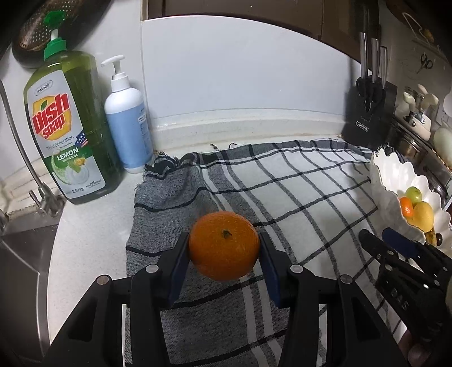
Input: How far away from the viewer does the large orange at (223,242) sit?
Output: 3.7 inches
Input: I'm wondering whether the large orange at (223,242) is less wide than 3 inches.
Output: Yes
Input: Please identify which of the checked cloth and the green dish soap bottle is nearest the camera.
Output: The green dish soap bottle
